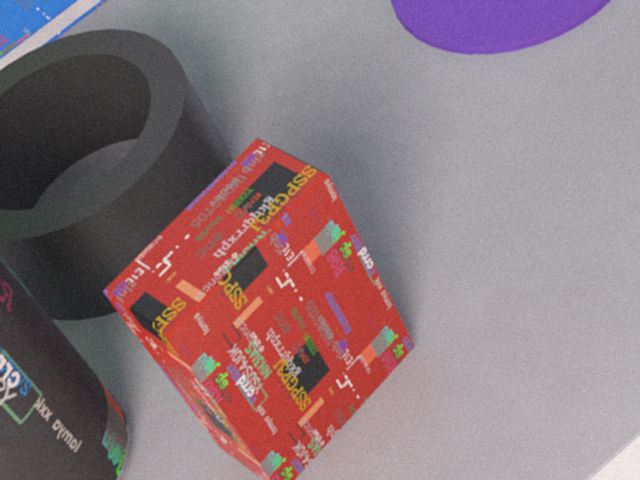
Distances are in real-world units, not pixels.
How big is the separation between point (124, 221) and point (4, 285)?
8.3 cm

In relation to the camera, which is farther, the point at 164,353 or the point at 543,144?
the point at 543,144

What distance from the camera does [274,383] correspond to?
0.421 m

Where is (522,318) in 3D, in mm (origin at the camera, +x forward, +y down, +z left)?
(457, 25, -65)

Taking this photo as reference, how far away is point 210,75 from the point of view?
586 millimetres

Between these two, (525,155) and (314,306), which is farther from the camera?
(525,155)

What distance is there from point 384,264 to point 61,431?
12.5cm

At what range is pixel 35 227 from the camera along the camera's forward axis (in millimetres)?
489

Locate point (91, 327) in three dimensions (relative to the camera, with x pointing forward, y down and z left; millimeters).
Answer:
(519, 32, 83)

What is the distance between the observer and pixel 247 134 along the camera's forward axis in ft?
1.824

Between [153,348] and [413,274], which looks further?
[413,274]

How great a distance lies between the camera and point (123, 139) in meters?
0.577

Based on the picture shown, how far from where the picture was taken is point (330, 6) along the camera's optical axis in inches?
23.14

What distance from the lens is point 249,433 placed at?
1.385 ft

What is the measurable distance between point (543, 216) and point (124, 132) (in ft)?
0.601

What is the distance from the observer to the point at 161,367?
1.405 ft

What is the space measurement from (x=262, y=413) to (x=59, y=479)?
71 mm

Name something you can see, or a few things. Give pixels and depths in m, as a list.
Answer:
- box (265, 311): 0.406 m
